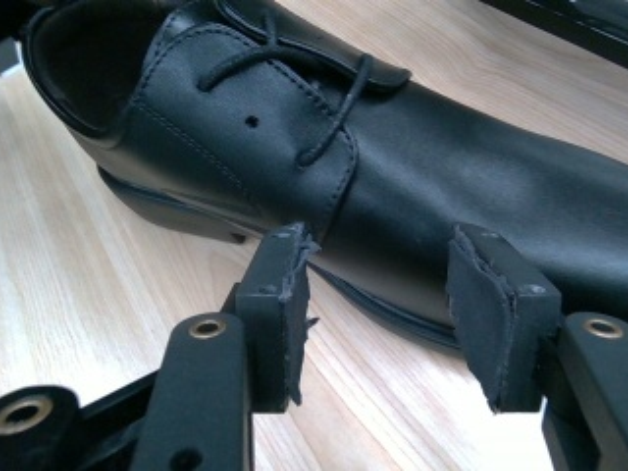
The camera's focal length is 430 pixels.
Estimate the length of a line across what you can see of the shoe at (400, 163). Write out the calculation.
True span ~ 8.6 cm
Endpoints: (343, 293), (431, 93)
Span in pixels = sqrt((431 - 343)**2 + (293 - 93)**2) = 219 px
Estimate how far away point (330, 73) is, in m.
0.147
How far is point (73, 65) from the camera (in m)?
0.153
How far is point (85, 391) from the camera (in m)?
0.197
